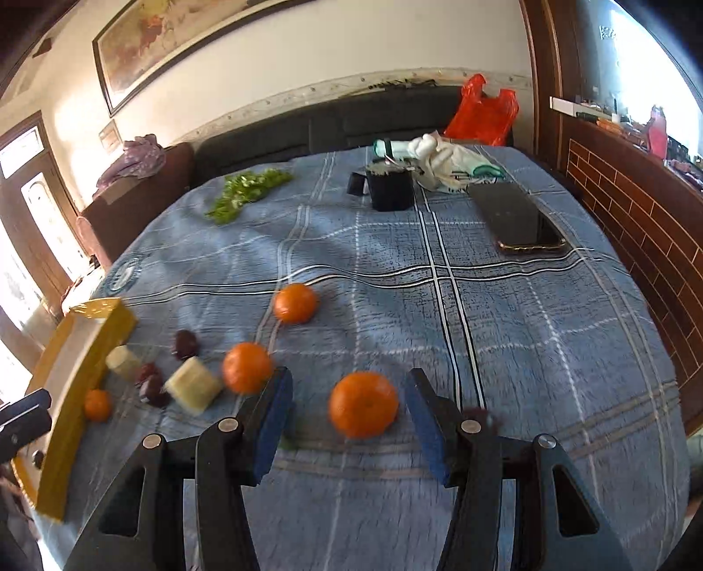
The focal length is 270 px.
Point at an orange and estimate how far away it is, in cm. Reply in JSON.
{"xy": [363, 404], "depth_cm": 13.2}
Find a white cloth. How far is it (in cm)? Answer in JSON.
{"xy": [444, 163], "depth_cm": 30.0}
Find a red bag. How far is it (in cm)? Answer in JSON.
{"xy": [483, 110], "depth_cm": 70.3}
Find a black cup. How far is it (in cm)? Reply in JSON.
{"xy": [390, 188], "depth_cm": 29.6}
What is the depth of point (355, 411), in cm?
13.1
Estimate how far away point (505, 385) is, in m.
0.14
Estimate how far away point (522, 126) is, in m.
1.01
